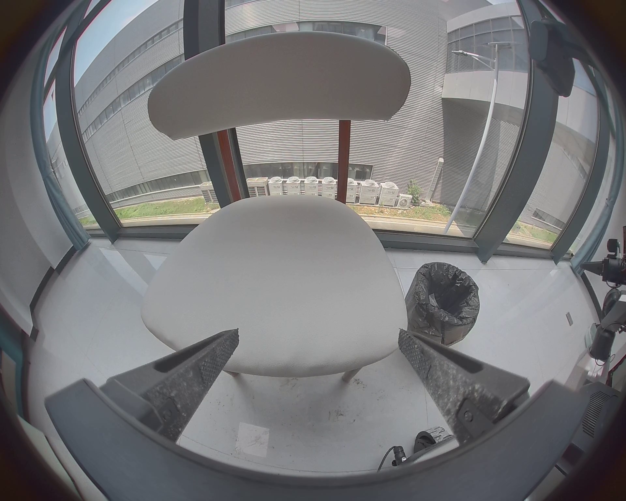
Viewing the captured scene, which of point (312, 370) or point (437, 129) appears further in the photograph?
point (437, 129)

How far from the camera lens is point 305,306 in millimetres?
204

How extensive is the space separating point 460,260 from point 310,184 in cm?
97.4

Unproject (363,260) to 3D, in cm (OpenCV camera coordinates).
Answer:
(7.9, 1.5, 25.5)

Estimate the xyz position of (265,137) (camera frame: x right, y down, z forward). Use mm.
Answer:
(-199, -483, 627)

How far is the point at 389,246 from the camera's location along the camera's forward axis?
0.885 metres

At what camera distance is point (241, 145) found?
2.144 feet

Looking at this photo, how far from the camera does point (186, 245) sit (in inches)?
10.93

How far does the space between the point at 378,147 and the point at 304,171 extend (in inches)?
13.37

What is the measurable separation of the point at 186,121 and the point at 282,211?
0.880 ft

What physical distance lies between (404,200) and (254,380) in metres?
1.003

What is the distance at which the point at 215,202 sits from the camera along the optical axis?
2.868 feet

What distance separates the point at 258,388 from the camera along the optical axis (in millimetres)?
446

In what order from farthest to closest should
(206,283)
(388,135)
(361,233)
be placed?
(388,135)
(361,233)
(206,283)

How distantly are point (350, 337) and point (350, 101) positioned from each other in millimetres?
344

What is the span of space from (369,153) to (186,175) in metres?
0.949

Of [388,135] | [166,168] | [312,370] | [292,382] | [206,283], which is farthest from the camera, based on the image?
[166,168]

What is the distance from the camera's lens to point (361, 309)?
7.94 inches

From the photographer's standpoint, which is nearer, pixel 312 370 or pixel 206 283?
pixel 312 370

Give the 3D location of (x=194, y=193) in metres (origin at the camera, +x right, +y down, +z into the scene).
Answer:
(-0.685, -0.331, 0.838)

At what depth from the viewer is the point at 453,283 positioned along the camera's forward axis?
460 mm

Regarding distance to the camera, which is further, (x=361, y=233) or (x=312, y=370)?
(x=361, y=233)

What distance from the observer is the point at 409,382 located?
0.433 meters
